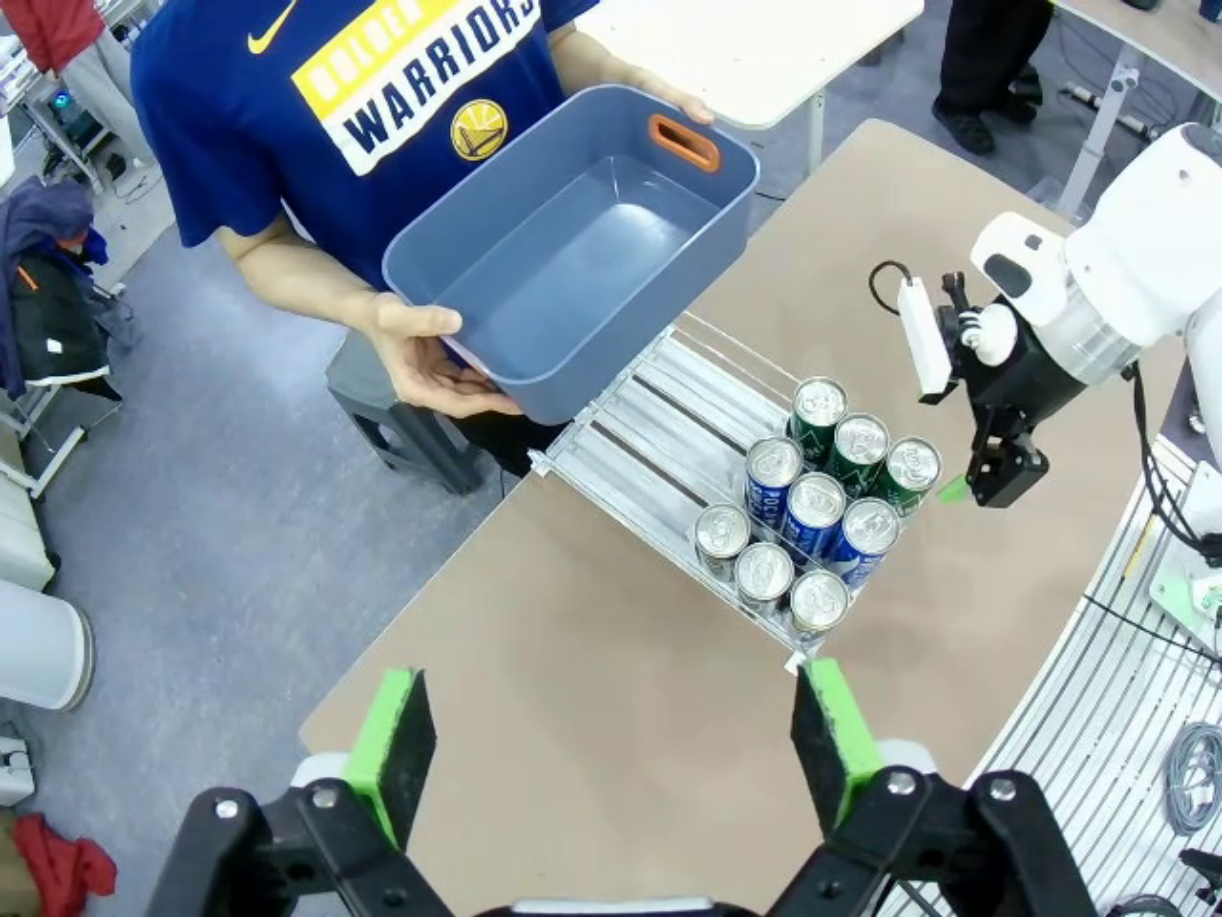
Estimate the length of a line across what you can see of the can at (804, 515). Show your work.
Physical span ≈ 4.6 cm
Edge pixels: (787, 510), (836, 526)
Span in the image = √((836 − 787)² + (526 − 510)²) = 52 px
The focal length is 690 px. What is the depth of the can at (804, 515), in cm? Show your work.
Depth = focal length × physical span / span in the image = 690 × 4.6 / 52 = 61.0 cm
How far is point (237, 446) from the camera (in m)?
2.004
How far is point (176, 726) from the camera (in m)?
1.645
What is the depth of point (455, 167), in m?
0.630
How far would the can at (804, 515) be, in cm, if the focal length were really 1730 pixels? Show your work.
Depth = focal length × physical span / span in the image = 1730 × 4.6 / 52 = 153.0 cm
